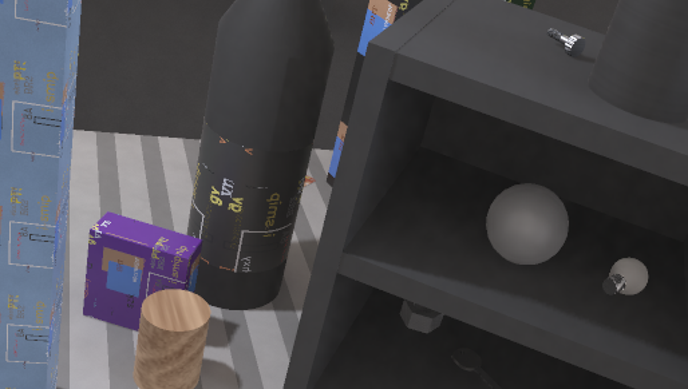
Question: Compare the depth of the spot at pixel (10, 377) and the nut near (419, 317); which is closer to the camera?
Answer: the spot at pixel (10, 377)

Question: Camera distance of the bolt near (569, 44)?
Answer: 53.6 centimetres

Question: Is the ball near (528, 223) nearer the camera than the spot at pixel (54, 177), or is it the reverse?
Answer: the spot at pixel (54, 177)

